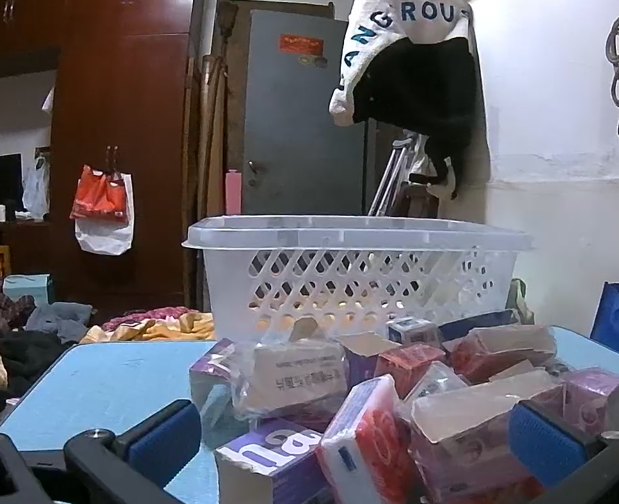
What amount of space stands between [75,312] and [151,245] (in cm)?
105.5

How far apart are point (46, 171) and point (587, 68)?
9.414 ft

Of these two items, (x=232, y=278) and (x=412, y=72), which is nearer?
(x=232, y=278)

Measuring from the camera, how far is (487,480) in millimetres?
172

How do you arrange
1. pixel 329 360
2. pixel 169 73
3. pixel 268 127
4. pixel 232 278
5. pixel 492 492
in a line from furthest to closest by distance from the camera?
pixel 268 127
pixel 169 73
pixel 232 278
pixel 329 360
pixel 492 492

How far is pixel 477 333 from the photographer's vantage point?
27.9 centimetres

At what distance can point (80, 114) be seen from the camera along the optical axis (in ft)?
7.710

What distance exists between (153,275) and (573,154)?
2.143 meters

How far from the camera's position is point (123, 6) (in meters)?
2.289

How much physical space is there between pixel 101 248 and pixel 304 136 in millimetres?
1359

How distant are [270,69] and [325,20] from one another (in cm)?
48.1

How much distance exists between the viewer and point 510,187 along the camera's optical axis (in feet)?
4.321

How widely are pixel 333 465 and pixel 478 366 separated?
5.30 inches

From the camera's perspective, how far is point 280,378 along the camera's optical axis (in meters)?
0.239

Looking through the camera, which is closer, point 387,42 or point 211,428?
point 211,428

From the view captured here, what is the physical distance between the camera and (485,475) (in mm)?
172

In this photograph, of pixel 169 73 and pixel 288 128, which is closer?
pixel 169 73

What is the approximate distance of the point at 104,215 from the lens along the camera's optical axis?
7.752 feet

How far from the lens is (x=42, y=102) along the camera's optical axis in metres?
2.680

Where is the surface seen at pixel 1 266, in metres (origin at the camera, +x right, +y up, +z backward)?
(-1.770, -0.041, -2.316)

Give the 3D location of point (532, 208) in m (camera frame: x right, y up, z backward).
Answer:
(0.606, 0.129, -1.203)

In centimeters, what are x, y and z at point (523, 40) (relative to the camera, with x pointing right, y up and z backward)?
(61.4, 64.6, -121.4)

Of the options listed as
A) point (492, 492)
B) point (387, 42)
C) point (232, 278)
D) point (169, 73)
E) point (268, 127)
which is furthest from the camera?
point (268, 127)
